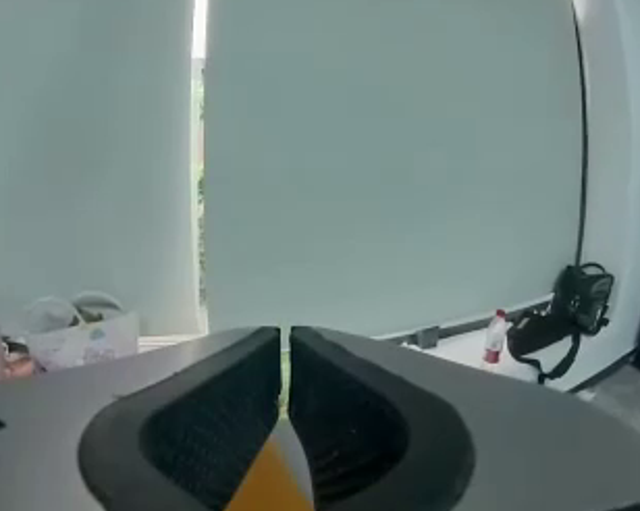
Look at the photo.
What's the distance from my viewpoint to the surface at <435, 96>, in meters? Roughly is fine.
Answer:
Approx. 0.95 m.
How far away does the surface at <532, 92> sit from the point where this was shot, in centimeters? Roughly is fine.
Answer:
Approx. 106 cm.
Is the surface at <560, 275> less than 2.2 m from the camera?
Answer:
Yes.
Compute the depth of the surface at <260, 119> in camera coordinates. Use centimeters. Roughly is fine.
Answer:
Approx. 83 cm.
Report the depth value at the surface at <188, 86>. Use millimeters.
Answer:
Approx. 781 mm.
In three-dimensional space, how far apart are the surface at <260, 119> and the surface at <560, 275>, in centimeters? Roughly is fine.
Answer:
Approx. 151 cm.
